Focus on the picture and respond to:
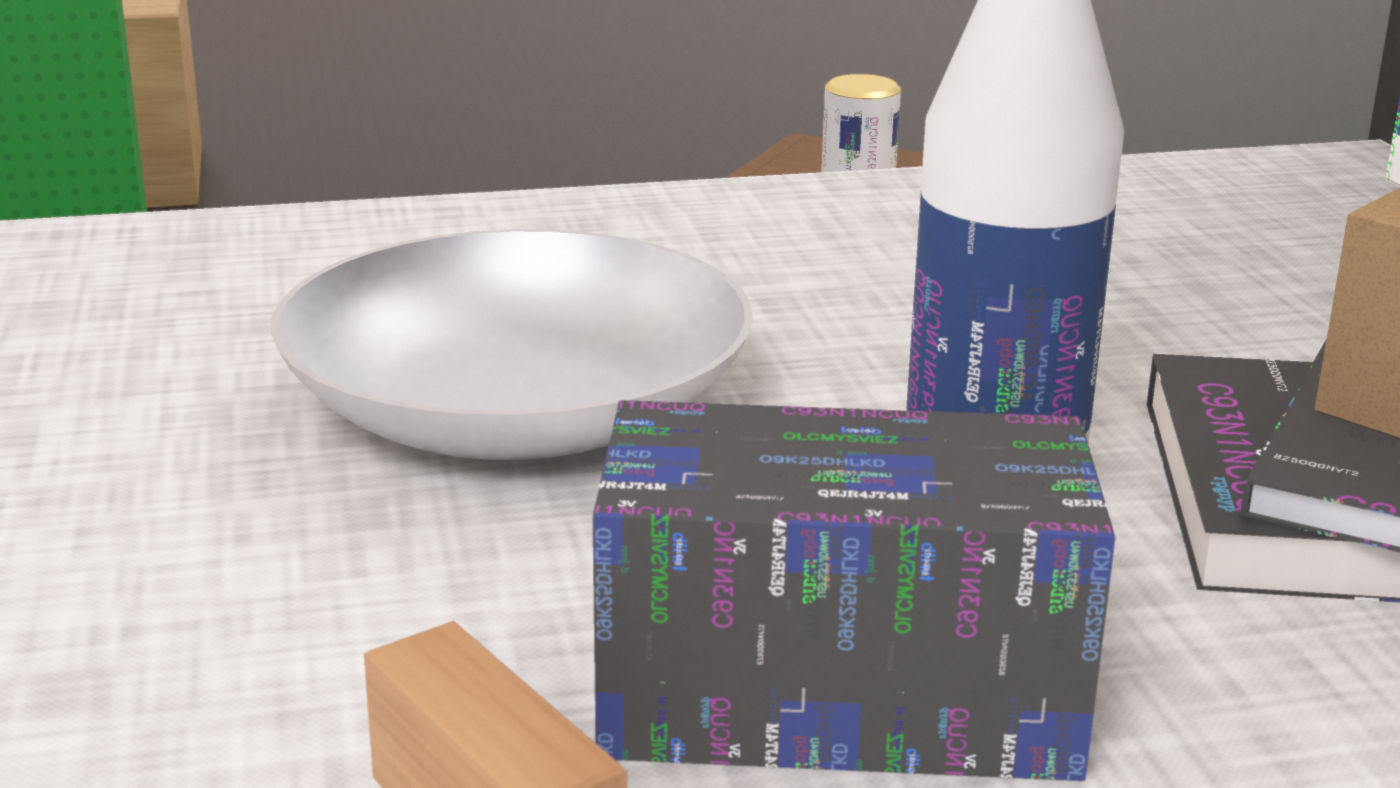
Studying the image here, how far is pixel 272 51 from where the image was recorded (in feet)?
13.282

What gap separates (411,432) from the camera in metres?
0.620

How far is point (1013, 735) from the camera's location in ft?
1.608

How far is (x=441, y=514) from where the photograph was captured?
2.050 feet

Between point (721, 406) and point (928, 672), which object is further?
point (721, 406)

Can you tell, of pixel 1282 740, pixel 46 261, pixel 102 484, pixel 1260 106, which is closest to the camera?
pixel 1282 740

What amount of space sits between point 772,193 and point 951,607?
0.482 metres

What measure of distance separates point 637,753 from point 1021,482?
0.412ft

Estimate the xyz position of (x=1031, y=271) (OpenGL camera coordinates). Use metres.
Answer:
(0.099, 0.037, -0.557)

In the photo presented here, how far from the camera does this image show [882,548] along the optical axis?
469 mm

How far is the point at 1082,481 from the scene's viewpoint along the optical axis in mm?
489

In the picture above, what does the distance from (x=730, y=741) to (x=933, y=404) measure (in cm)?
14.5

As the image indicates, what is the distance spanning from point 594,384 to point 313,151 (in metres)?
2.817

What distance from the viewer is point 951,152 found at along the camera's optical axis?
554 millimetres

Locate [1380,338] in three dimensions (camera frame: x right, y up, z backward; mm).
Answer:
(220, 18, -602)

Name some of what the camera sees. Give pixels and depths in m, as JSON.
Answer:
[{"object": "box", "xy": [849, 590], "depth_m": 0.474}]

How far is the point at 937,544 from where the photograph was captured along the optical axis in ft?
1.533

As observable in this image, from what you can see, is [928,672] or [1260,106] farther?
[1260,106]
